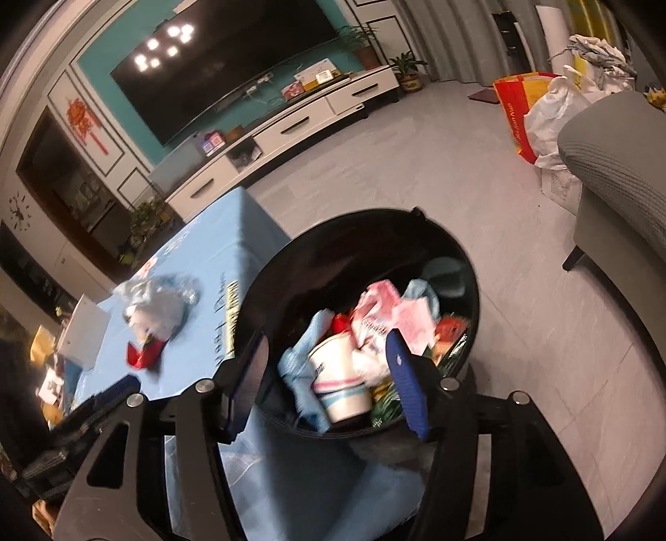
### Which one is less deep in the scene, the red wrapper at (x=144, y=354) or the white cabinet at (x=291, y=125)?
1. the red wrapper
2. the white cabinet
1.

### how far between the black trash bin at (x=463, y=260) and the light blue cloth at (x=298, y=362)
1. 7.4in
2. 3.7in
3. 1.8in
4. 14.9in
1.

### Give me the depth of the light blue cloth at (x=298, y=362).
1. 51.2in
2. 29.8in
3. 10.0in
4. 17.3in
3.

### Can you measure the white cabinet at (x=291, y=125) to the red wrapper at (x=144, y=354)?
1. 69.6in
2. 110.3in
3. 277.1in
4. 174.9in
1.

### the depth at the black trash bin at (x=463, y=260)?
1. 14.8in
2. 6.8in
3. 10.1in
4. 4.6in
2.

